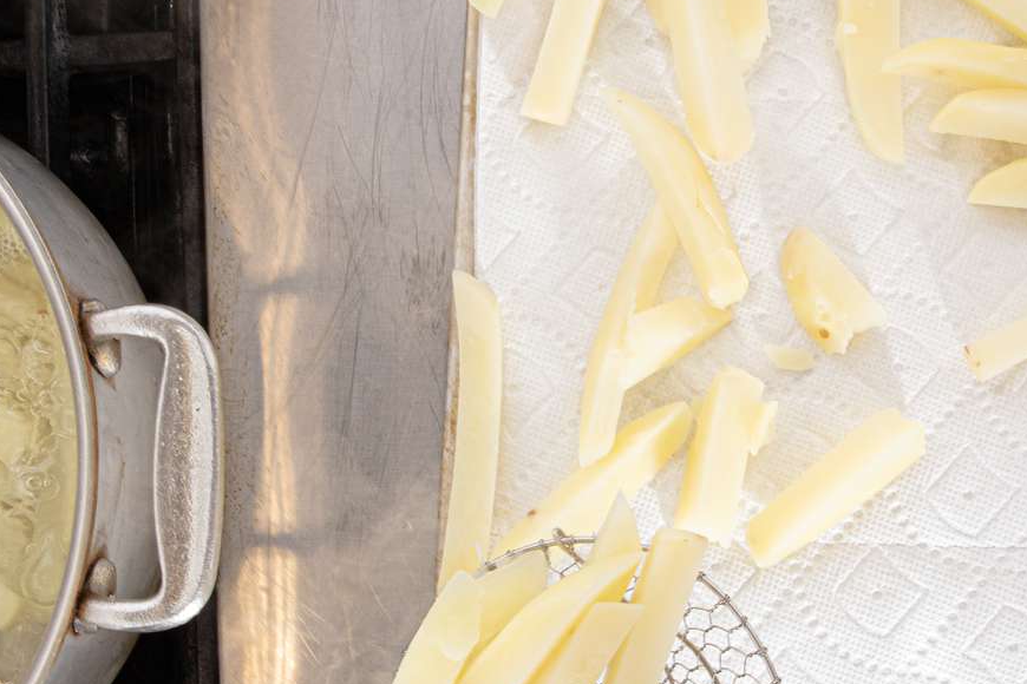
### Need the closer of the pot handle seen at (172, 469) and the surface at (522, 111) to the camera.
The pot handle seen at (172, 469).

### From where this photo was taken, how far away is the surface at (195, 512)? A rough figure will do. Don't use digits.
Five hundred twenty-eight millimetres.

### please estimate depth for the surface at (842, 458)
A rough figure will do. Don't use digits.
Five hundred ninety-six millimetres.

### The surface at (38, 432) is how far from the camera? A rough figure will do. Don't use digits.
Five hundred forty-seven millimetres.

